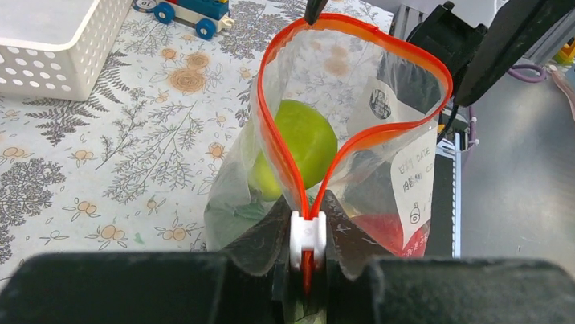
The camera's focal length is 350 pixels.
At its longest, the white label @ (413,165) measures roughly 0.061 meters.
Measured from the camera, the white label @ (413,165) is 0.202 meters away.
